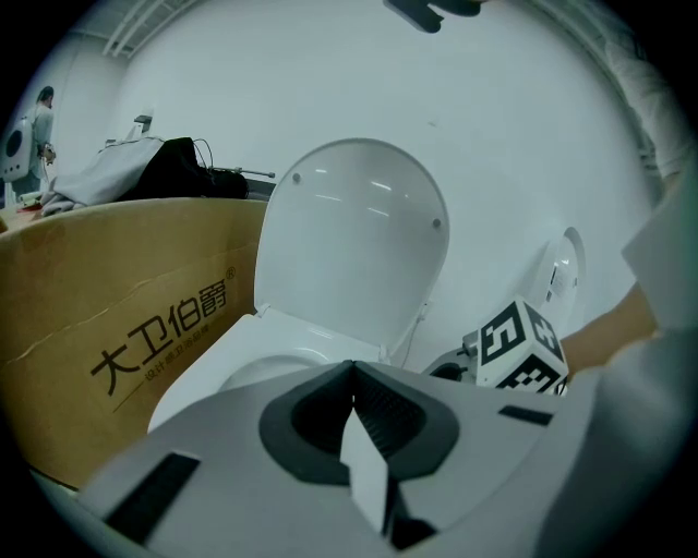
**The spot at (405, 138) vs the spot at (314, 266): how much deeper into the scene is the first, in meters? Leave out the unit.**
0.074

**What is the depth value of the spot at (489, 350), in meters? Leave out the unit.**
0.117

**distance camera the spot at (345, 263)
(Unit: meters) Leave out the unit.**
0.309

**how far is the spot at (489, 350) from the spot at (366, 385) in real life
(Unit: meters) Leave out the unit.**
0.122

